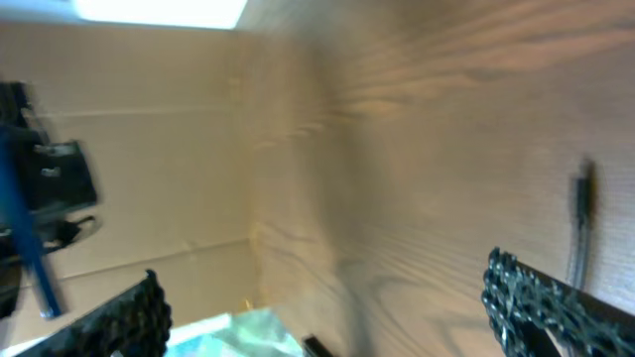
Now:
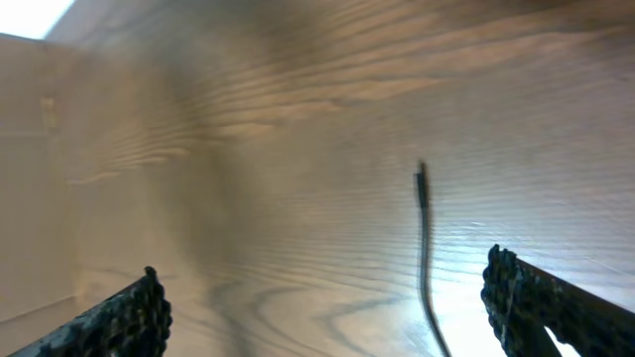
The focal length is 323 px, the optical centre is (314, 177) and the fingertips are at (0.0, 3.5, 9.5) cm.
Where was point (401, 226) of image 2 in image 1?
[545, 244]
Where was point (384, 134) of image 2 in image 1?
[535, 118]
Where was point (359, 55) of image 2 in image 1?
[508, 9]
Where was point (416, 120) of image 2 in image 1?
[586, 98]
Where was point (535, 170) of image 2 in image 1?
out of view
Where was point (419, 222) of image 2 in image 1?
[573, 244]
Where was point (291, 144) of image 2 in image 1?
[417, 124]
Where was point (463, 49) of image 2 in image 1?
out of view
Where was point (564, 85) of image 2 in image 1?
out of view
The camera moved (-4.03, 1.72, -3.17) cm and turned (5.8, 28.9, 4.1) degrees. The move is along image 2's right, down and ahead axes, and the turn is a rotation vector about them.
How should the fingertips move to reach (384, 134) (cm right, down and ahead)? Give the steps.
Same point in image 1: (535, 118)
Lens distortion: small
With the camera's turn undone = (535, 118) rotated by (-5.8, -28.9, -4.1) degrees = (341, 151)
Disparity in x = 341 − 384 = -43 px
Pixels from centre = 341 − 314 = 27 px
Depth = (focal length × move right − pixels from centre × move ahead) ÷ disparity = (323 × (-4.03) − 27 × (-3.17)) ÷ (-43) = (-1301.69 − (-85.59)) ÷ (-43) = -1216.1 ÷ (-43) = 28.3 cm
Right of the camera = (x − centre x) × depth ÷ focal length = (384 − 314) × 28.3 ÷ 323 = 6.1 cm
Down from the camera = (y − centre y) × depth ÷ focal length = (134 − 177) × 28.3 ÷ 323 = -3.8 cm
Offset = (right, down, depth) − fingertips = (6.1, -3.8, 28.3) − (0.0, 3.5, 9.5) = (6.1, -7.3, 18.8) cm
Is that point where the fingertips would close? no
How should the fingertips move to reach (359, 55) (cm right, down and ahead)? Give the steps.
Same point in image 1: (508, 9)
Lens distortion: small
With the camera's turn undone = (508, 9) rotated by (-5.8, -28.9, -4.1) degrees = (313, 62)
Disparity in x = 313 − 359 = -46 px
Pixels from centre = 313 − 314 = -1 px
Depth = (focal length × move right − pixels from centre × move ahead) ÷ disparity = (323 × (-4.03) − (-1) × (-3.17)) ÷ (-46) = (-1301.69 − 3.17) ÷ (-46) = -1304.86 ÷ (-46) = 28.4 cm
Right of the camera = (x − centre x) × depth ÷ focal length = (359 − 314) × 28.4 ÷ 323 = 4.0 cm
Down from the camera = (y − centre y) × depth ÷ focal length = (55 − 177) × 28.4 ÷ 323 = -10.7 cm
Offset = (right, down, depth) − fingertips = (4.0, -10.7, 28.4) − (0.0, 3.5, 9.5) = (4.0, -14.2, 18.9) cm
Is that point where the fingertips would close? no
